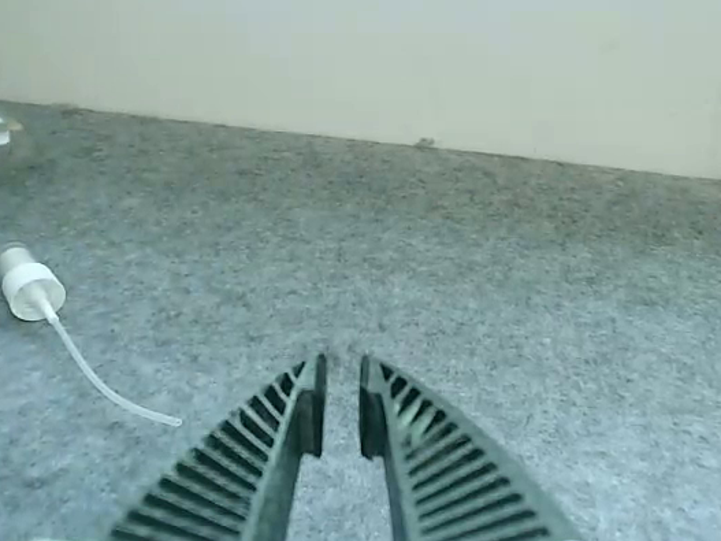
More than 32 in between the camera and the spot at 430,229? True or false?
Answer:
false
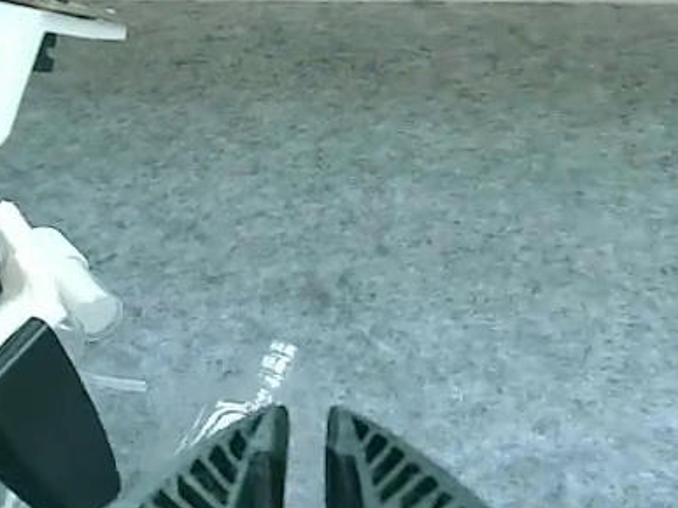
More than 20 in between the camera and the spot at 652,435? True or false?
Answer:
false
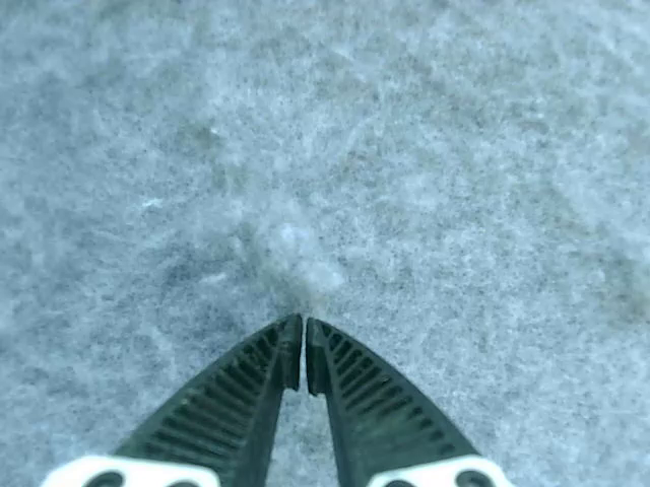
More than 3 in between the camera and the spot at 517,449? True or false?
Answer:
true
